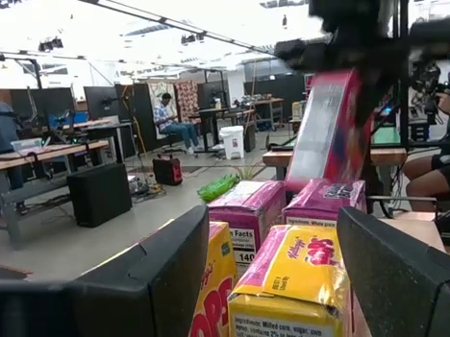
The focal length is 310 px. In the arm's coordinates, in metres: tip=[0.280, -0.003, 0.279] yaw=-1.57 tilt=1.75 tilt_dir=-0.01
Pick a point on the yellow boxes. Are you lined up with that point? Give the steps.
Yellow boxes: pixel (295, 278)
Spot straight below the gripper: (283, 293)
Offset right in the image ≈ 0.006 m
Offset up in the image ≈ 0.008 m
Image right, in the arm's axes = (cos(yaw), sin(yaw)) = (cos(-1.57), sin(-1.57)) = (0.001, -1.000)
Image up, in the arm's axes = (-sin(yaw), cos(yaw)) = (1.000, 0.001)
Move = offset right * image right + offset up * image up = 0.006 * (0.001, -1.000) + 0.008 * (1.000, 0.001) = (0.008, -0.006) m
Target = tip + move = (0.280, -0.003) + (0.008, -0.006) = (0.288, -0.009) m
Length of the move = sqrt(0.008^2 + (-0.006)^2) = 0.010 m
Lined up (within 0.02 m)? 0.010 < 0.02, so yes
